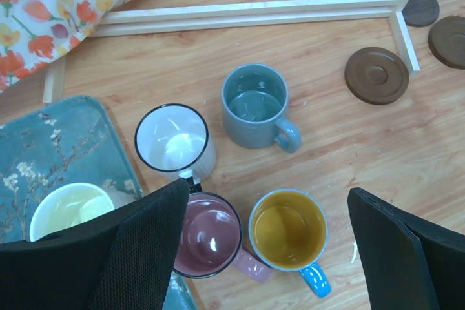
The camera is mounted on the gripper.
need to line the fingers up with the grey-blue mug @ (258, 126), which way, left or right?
It's left for the grey-blue mug @ (258, 126).
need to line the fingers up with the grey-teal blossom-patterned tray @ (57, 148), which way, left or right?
It's left for the grey-teal blossom-patterned tray @ (57, 148).
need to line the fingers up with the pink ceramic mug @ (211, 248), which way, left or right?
It's left for the pink ceramic mug @ (211, 248).
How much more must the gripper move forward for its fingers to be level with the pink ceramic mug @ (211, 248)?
The pink ceramic mug @ (211, 248) is 6.7 centimetres ahead.
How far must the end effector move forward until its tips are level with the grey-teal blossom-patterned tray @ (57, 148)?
19.0 centimetres along the approach axis.
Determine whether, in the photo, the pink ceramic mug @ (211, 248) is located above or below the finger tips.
In the photo, the pink ceramic mug @ (211, 248) is below the finger tips.
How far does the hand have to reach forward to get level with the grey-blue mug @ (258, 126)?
18.3 centimetres ahead.
